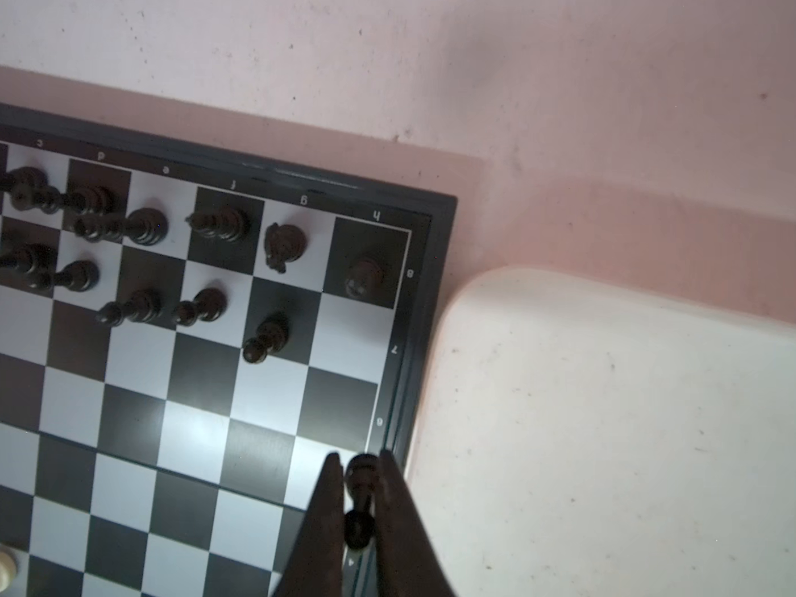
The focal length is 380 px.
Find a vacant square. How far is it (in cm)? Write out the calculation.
Position in the image: (349, 340)
Opposite edges: (315, 329), (387, 347)
Size in the image = √((387 - 315)² + (347 - 329)²) = 74 px
Physical size ≈ 2.8 cm
Distance from the camera = focal length · physical size / size in the image = 380 · 2.8 / 74 = 14.4 cm
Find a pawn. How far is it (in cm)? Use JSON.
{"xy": [363, 476], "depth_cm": 9.0}
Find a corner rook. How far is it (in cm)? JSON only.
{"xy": [365, 274], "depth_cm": 13.6}
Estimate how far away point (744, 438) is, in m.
0.146
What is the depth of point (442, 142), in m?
0.153
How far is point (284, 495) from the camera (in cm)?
15.3
